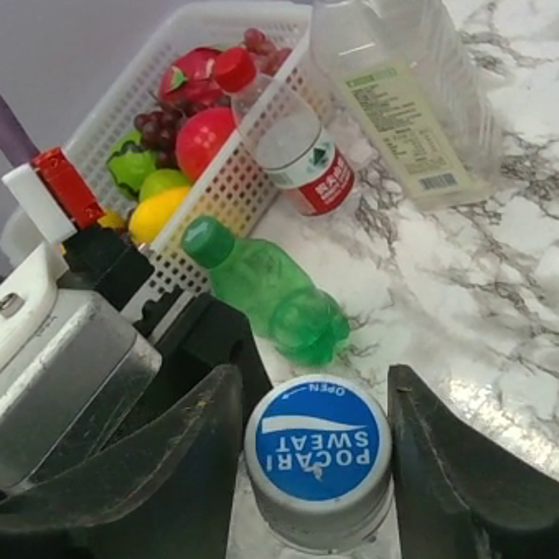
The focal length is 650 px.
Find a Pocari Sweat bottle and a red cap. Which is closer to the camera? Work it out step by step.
Pocari Sweat bottle: at (322, 507), depth ≈ 12.1 cm
Red cap: at (233, 68), depth ≈ 47.1 cm
Depths: 12.1 < 47.1
Closer to the camera: Pocari Sweat bottle
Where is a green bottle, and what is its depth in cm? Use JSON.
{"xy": [256, 276], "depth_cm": 44.4}
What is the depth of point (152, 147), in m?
0.661
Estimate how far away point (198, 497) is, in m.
0.103
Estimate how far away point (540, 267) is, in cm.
46.7
